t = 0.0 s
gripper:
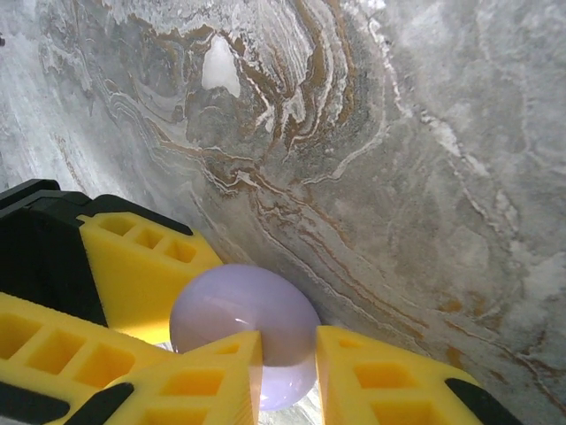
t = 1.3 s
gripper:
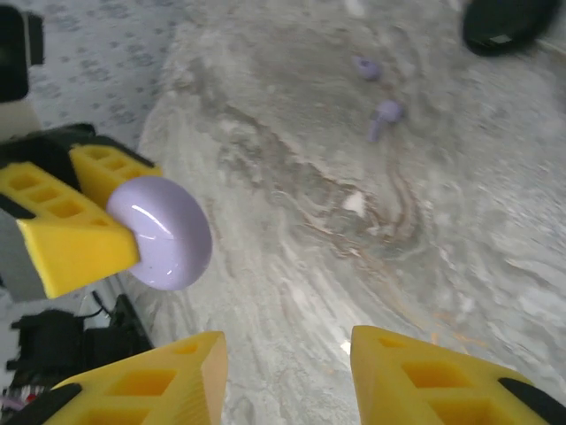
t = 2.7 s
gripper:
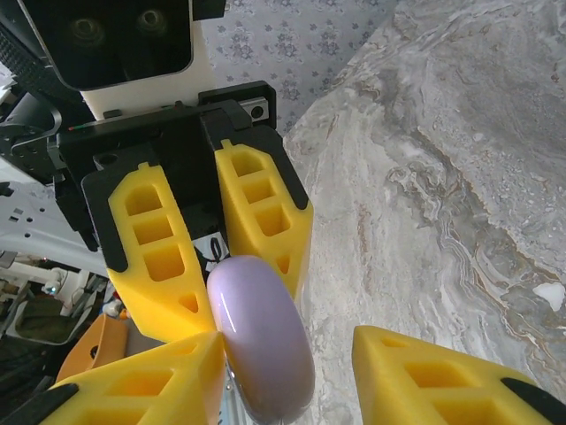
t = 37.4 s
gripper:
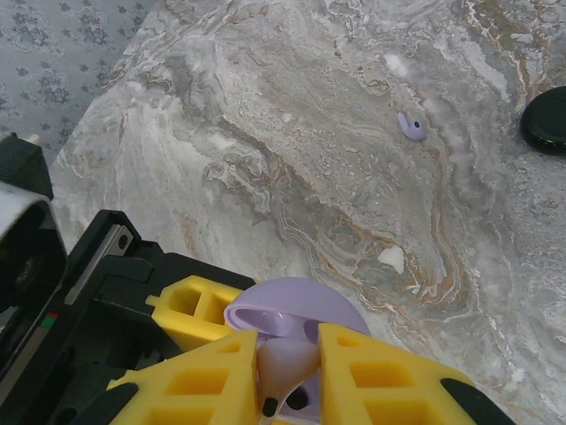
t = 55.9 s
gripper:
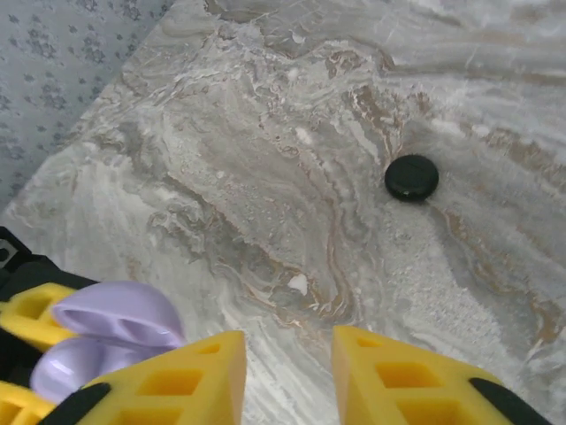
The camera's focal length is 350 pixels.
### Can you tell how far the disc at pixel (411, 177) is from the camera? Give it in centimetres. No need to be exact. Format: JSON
{"result_cm": 32}

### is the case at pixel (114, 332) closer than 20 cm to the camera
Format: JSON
{"result": true}

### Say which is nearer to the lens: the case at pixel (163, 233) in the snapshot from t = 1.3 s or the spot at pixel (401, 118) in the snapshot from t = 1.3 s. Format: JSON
{"result": "case at pixel (163, 233) in the snapshot from t = 1.3 s"}

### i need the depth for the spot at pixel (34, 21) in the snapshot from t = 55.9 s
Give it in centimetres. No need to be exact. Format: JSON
{"result_cm": 56}

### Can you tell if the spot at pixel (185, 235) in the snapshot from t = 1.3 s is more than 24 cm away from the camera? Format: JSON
{"result": false}

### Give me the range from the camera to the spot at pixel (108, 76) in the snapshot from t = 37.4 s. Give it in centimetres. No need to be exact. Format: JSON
{"result_cm": 60}

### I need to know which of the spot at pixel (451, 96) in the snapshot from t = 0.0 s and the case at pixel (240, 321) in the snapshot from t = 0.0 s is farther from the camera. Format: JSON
{"result": "case at pixel (240, 321) in the snapshot from t = 0.0 s"}

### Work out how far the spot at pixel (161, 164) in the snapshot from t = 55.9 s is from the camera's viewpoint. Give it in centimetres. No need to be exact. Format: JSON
{"result_cm": 48}

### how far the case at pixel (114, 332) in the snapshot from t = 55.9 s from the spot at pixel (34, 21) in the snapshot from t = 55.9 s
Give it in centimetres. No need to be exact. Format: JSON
{"result_cm": 67}

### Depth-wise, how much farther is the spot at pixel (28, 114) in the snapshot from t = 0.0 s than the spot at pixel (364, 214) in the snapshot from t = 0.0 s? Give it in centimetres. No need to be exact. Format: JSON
{"result_cm": 23}

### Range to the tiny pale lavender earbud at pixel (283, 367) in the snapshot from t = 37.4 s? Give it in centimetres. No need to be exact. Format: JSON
{"result_cm": 8}

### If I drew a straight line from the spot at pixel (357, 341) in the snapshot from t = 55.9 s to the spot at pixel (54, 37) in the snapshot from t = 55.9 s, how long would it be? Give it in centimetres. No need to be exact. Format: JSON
{"result_cm": 74}

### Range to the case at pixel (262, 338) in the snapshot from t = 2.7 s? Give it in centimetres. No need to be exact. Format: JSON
{"result_cm": 8}

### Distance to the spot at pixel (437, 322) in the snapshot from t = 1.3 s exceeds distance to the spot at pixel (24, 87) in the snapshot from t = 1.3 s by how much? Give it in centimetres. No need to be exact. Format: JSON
{"result_cm": 5}

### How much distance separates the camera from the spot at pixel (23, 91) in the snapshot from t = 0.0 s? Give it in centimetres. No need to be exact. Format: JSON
{"result_cm": 32}

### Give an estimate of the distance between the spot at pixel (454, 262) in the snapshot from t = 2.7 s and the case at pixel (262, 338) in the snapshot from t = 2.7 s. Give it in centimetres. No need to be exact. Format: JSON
{"result_cm": 29}

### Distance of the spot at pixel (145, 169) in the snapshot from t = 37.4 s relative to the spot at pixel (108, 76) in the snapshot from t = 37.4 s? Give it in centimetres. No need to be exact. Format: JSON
{"result_cm": 28}

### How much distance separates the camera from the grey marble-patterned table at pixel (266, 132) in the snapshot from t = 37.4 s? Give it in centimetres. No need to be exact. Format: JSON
{"result_cm": 36}

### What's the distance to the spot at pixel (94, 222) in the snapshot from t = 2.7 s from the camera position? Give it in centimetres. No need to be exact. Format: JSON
{"result_cm": 11}

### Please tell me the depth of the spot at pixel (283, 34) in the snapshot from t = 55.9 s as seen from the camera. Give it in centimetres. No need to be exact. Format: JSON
{"result_cm": 52}

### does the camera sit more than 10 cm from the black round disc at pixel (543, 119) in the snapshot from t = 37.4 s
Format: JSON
{"result": true}

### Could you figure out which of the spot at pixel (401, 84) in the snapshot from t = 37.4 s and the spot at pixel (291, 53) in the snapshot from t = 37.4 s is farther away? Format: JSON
{"result": "spot at pixel (291, 53) in the snapshot from t = 37.4 s"}

